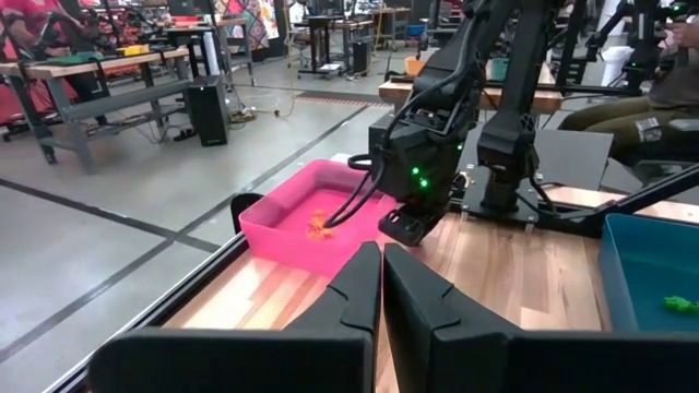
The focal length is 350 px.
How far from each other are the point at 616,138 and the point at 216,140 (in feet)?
10.369

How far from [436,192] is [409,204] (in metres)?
0.047

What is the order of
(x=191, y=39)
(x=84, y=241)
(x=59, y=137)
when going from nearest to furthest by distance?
1. (x=84, y=241)
2. (x=59, y=137)
3. (x=191, y=39)

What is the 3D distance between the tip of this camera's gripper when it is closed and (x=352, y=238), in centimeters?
48.3

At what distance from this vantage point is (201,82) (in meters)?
3.354

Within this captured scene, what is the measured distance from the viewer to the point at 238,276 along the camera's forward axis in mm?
514

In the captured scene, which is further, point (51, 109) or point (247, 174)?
point (51, 109)

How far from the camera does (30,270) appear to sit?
1.853 m

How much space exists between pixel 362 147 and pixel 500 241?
2.735m

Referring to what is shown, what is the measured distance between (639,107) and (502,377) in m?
2.048

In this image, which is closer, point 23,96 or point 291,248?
point 291,248

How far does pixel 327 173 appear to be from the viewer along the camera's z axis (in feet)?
2.397

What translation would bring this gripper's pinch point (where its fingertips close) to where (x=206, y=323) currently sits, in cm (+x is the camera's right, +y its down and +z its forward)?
(-19.1, 13.6, 32.9)

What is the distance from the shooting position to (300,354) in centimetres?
3.4

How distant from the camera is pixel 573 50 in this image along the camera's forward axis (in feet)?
4.977

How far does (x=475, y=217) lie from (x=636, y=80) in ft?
4.642

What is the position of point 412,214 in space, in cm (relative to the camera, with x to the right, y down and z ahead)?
(8.4, 2.1, 49.2)

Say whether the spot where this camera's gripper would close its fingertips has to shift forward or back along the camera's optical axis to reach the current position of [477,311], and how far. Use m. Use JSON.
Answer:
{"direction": "back", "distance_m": 0.045}

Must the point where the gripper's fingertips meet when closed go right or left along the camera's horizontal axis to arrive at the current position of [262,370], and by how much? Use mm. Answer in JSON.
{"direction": "left", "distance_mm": 19}

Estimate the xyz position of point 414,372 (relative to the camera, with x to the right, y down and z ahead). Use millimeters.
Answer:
(13, 35, 71)

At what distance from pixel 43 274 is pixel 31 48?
7.011ft

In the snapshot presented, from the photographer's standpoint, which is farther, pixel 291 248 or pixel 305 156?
pixel 305 156

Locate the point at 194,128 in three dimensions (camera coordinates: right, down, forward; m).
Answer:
(-1.508, -0.684, 3.390)

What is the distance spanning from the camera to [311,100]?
4708 millimetres

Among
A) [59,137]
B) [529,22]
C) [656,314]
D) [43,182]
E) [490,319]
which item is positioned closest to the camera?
[490,319]

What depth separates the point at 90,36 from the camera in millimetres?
3054

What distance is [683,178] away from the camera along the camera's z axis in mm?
490
